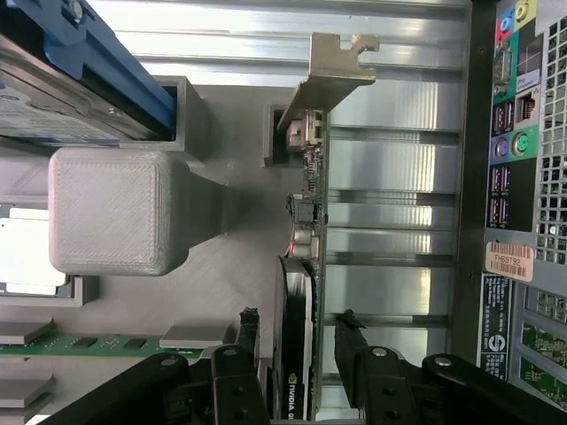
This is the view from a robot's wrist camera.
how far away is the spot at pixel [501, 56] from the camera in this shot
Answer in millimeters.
about 190 mm
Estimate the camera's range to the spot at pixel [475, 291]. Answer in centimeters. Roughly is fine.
about 21 cm
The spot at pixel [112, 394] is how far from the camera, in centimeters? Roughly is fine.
about 8 cm
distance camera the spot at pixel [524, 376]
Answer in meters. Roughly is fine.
about 0.20 m
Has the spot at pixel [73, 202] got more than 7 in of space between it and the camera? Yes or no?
no
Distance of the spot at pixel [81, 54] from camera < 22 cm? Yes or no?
yes
